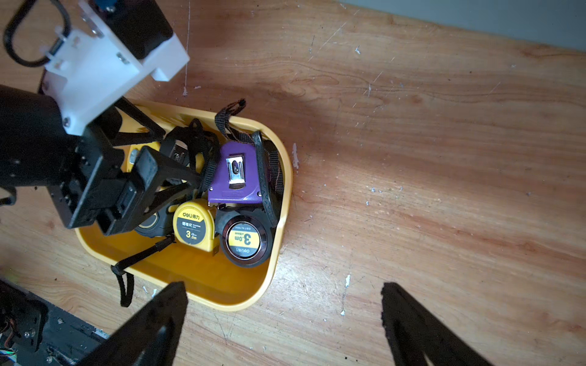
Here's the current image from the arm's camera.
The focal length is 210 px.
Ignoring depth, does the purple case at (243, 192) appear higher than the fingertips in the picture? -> yes
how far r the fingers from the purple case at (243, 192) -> 123 millimeters
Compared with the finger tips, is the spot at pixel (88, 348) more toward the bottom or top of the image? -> bottom
